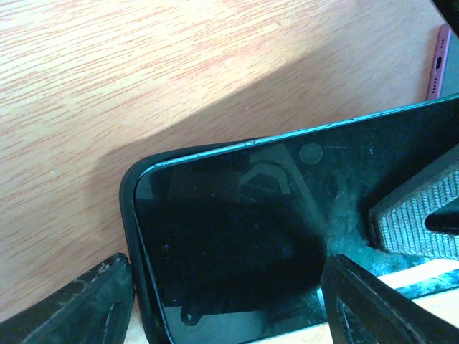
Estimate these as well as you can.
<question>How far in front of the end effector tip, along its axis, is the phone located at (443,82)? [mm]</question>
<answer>118 millimeters.</answer>
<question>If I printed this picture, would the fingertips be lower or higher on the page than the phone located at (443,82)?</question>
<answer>Lower.</answer>
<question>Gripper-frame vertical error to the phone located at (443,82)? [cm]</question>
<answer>4.4 centimeters up.</answer>
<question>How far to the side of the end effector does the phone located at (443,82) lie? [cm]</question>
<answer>13.8 centimeters right.</answer>
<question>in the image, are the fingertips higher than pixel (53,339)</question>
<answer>Yes.</answer>
